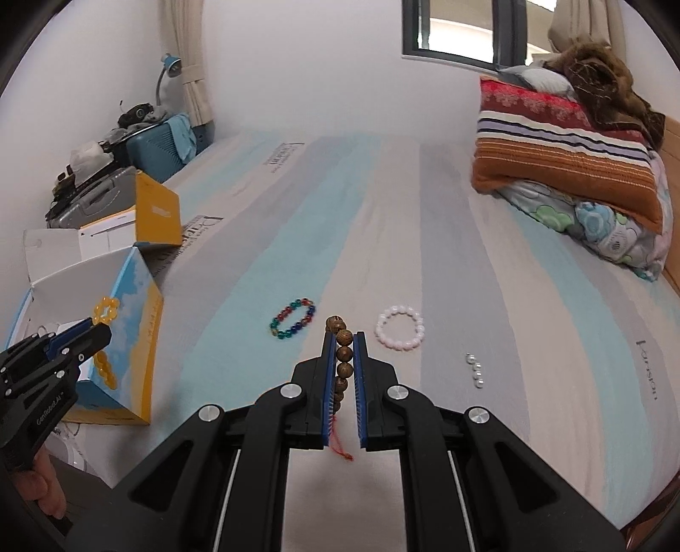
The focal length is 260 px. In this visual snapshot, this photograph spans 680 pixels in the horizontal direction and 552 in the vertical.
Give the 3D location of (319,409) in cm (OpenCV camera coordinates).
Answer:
(-0.8, 3.8, 6.9)

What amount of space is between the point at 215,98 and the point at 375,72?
2.651 feet

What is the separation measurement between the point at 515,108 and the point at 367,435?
93.1 cm

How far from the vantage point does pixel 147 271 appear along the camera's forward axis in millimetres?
324

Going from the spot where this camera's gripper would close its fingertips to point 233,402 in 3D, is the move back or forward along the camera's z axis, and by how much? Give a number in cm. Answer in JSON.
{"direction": "forward", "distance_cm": 13.0}

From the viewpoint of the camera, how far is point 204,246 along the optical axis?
50.1 cm

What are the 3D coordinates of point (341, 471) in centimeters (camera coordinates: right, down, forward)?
(-0.6, 19.3, 20.8)

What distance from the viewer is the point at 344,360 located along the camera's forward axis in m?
0.116

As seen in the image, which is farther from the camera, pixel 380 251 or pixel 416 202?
pixel 416 202

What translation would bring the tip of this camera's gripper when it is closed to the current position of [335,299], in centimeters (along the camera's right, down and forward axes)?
(-1.8, -0.3, 26.0)

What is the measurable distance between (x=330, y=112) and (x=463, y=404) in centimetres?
117.4

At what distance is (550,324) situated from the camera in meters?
0.335

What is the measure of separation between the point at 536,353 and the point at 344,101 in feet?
3.741

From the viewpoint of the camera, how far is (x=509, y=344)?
1.034 ft

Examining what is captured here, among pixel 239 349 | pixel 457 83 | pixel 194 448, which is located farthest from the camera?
pixel 457 83

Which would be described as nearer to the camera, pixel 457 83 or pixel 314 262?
pixel 314 262

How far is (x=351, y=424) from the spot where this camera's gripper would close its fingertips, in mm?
168

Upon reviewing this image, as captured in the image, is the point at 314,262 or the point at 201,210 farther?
the point at 201,210

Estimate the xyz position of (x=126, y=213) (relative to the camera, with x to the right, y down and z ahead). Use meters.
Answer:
(-0.535, -0.153, 0.454)

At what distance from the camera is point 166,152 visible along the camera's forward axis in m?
0.878

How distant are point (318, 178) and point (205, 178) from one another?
1.420 ft

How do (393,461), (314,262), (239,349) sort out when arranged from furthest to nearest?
(314,262)
(239,349)
(393,461)

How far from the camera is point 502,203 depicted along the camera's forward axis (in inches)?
27.00

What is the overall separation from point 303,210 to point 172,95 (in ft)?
3.884

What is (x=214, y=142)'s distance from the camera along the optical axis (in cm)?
115.9

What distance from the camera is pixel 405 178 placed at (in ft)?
2.492

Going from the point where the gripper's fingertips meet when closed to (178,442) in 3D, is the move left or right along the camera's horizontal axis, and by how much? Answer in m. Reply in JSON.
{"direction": "left", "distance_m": 0.044}
